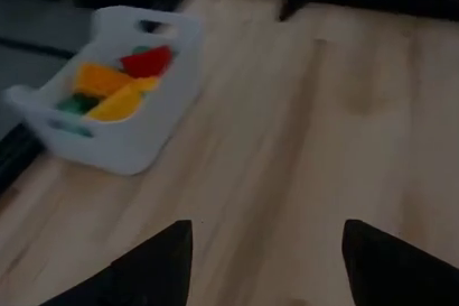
To grasp the red block, the jaws have to slide left.
Judging by the wrist camera, the tool tip reaches alignment with the red block by moving up.
The approach depth from the fingertips to the red block is about 36 centimeters.
